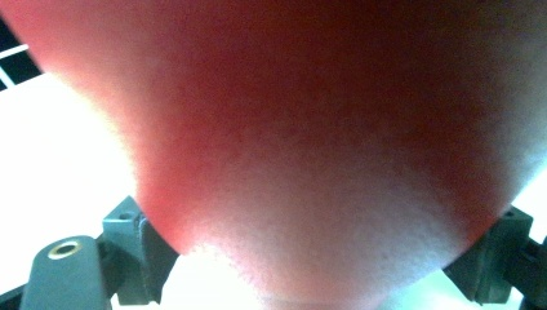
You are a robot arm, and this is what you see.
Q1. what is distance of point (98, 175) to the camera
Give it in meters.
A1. Approx. 0.204 m.

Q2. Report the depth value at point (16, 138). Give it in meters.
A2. Approx. 0.245 m.

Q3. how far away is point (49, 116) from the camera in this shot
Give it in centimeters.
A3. Approx. 26.6 cm.

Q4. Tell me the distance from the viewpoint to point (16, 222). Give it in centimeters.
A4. Approx. 18.0 cm.

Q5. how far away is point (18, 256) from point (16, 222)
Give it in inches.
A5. Approx. 1.2 in.

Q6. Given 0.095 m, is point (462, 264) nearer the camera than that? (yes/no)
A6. Yes.

